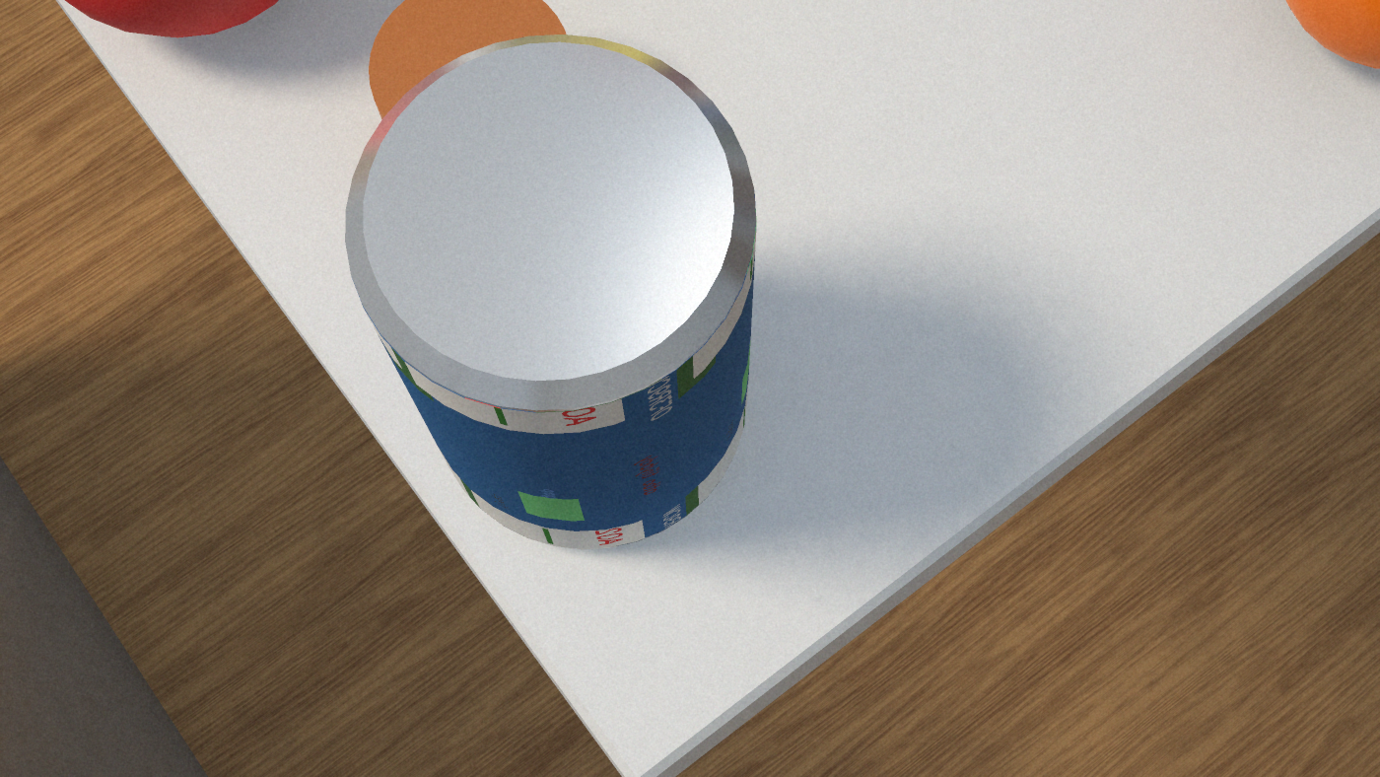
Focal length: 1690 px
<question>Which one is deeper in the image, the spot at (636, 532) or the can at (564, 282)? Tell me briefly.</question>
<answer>The spot at (636, 532) is deeper.</answer>
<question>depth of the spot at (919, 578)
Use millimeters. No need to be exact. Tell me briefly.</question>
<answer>I'd say 397mm.</answer>
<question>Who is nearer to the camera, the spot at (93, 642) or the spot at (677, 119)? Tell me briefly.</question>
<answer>I'd say the spot at (677, 119).</answer>
